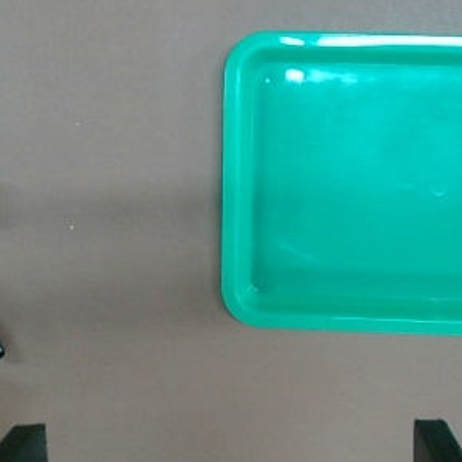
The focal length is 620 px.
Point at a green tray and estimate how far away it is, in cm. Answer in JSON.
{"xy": [416, 178], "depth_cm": 56.6}
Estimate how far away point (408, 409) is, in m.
0.602
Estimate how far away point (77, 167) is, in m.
0.580
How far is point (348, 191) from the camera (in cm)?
57.1
